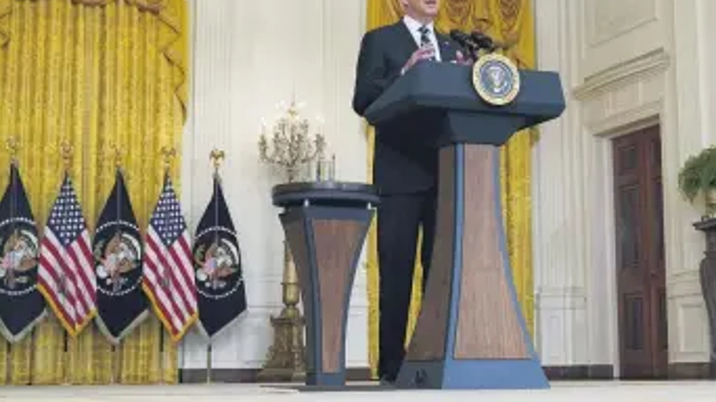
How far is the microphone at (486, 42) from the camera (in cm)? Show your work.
Edges: (470, 33), (501, 48)
Actual span across the view ≈ 9.4 cm
Span in pixels = √((501 − 470)² + (48 − 33)²) = 34 px
Focal length ≈ 1240 px
Depth = focal length × actual span ÷ span in pixels = 1240 × 9.4 ÷ 34 = 342.8 cm
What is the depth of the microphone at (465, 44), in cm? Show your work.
Edges: (470, 31), (470, 60)
Actual span across the view ≈ 7.9 cm
Span in pixels = 60 − 31 = 29 px
Depth = focal length × actual span ÷ span in pixels = 1240 × 7.9 ÷ 29 = 337.8 cm
